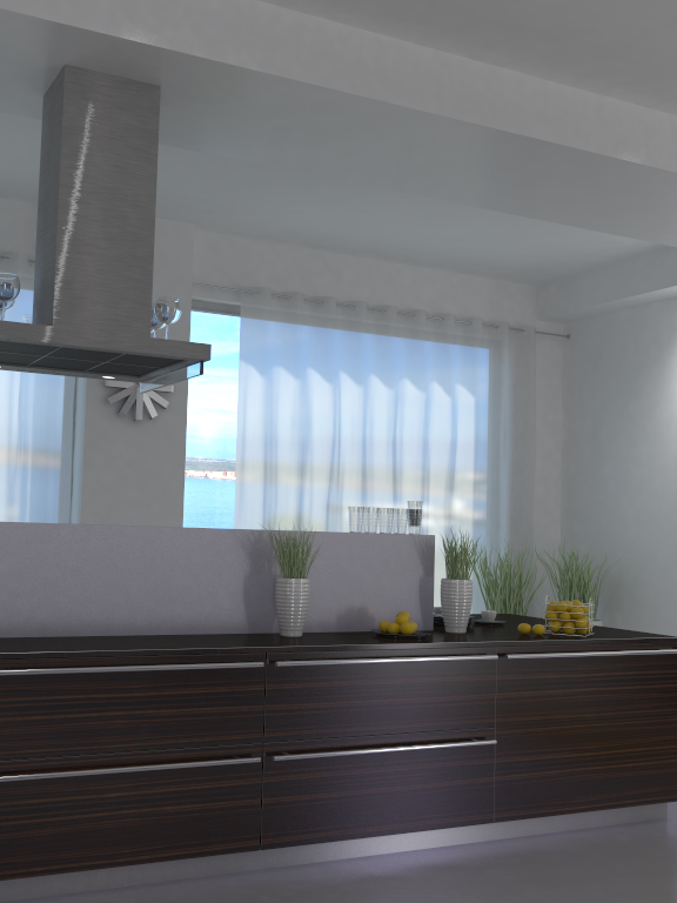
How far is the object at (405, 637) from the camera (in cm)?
457.4
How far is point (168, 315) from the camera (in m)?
4.620
